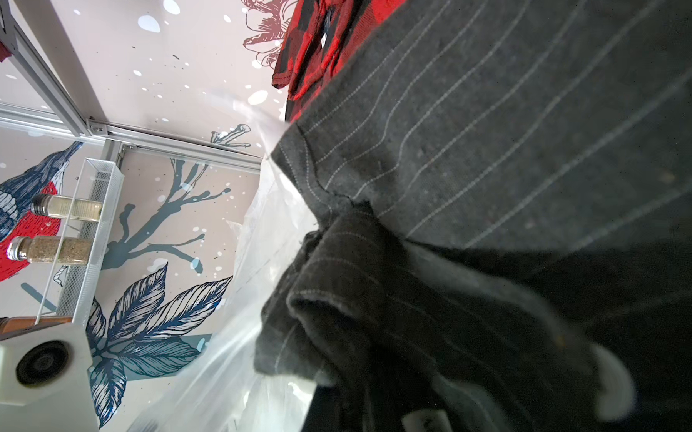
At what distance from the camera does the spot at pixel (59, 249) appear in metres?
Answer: Around 0.504 metres.
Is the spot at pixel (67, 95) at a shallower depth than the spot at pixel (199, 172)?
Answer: yes
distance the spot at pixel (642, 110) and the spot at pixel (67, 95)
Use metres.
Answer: Around 0.808 metres, point to point.
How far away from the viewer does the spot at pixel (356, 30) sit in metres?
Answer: 0.171 metres from the camera.
